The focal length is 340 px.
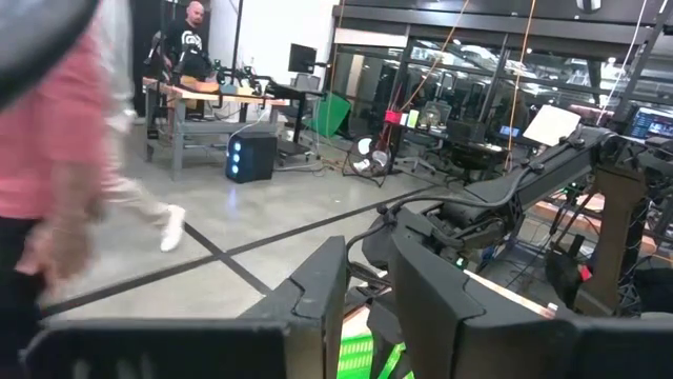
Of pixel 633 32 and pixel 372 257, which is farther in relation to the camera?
pixel 633 32

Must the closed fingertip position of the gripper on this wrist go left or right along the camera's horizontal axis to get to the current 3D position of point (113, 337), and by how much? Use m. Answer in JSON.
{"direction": "left", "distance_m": 0.034}

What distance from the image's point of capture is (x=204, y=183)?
3480mm

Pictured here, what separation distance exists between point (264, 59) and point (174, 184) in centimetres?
229.6

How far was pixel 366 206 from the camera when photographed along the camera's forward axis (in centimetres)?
372.4

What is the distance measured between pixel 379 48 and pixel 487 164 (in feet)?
8.574

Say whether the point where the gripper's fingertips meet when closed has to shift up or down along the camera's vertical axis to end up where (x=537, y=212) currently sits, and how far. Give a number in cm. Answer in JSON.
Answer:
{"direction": "down", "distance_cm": 7.8}

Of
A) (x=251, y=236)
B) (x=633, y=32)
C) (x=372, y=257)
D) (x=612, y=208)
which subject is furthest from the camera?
(x=633, y=32)

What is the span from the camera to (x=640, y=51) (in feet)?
11.213

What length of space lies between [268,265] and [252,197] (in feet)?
4.042

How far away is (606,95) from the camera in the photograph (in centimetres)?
369.9

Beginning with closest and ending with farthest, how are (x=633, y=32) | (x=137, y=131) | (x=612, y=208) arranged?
1. (x=612, y=208)
2. (x=633, y=32)
3. (x=137, y=131)

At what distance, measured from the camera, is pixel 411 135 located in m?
4.731

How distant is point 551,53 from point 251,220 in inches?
152.26

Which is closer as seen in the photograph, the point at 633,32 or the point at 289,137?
the point at 633,32

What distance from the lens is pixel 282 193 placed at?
364.1 centimetres

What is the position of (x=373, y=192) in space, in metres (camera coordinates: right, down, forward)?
(0.438, -0.007, 4.252)

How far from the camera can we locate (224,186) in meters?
3.487

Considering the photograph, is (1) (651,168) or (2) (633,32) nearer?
(1) (651,168)

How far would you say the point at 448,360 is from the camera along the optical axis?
0.064 metres

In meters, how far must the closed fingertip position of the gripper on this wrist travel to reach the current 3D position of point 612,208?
0.534

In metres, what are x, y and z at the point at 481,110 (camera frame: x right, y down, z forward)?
(1.832, -1.062, 4.362)

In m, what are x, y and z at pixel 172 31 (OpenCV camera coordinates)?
(-1.640, -1.598, 3.342)

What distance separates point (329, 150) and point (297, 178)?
4.244 ft

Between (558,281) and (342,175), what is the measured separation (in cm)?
312.9

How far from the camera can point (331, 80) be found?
562.0 centimetres

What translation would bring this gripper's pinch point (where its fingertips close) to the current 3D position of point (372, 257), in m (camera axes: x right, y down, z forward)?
(0.030, 0.058, 0.296)
